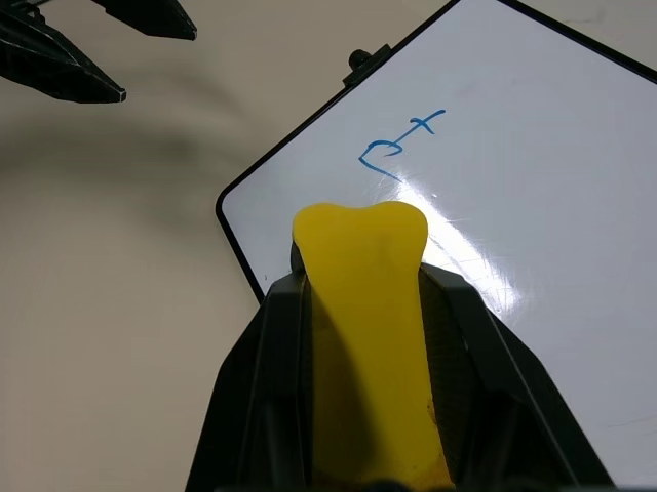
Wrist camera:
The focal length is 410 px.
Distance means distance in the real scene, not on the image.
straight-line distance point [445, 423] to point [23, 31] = 7.4 in.
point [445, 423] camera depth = 3.0 in.
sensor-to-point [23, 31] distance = 5.8 in.
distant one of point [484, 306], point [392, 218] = Point [392, 218].
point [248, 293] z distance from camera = 8.5 in.
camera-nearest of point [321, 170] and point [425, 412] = Point [425, 412].
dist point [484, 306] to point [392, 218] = 1.3 in.
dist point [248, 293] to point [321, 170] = 3.0 in.
